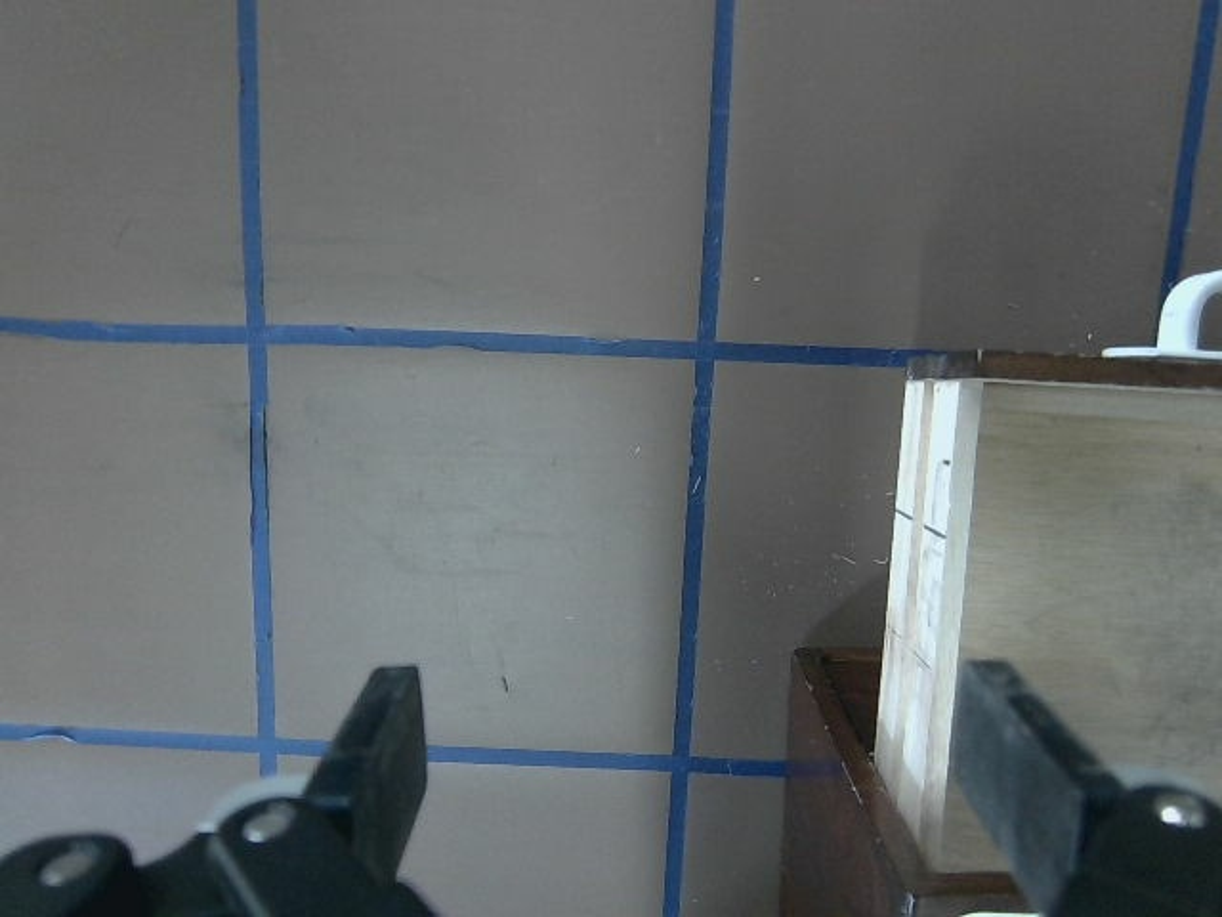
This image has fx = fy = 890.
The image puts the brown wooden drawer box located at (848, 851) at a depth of 37.5 cm.
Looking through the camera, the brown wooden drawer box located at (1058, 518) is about 36.4 cm away.
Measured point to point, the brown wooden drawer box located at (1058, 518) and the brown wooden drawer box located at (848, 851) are 16.3 cm apart.
